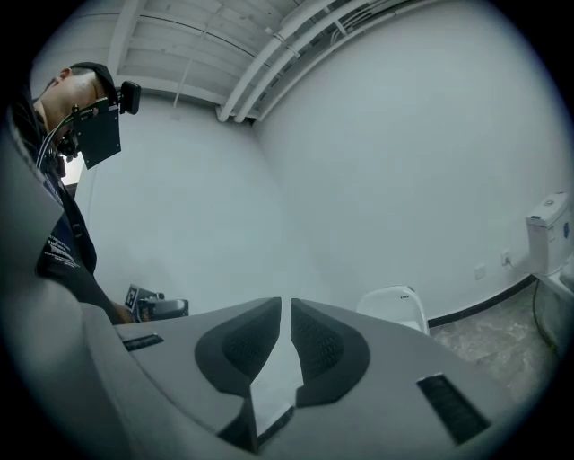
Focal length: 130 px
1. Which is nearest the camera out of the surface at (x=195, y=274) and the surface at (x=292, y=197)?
The surface at (x=195, y=274)
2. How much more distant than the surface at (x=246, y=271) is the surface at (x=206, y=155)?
210 mm
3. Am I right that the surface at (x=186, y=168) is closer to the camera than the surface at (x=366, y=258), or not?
Yes
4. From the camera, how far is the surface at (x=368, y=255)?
1218 mm
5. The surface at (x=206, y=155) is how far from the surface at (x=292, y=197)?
1100 mm
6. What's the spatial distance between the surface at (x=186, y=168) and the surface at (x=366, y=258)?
1873 mm
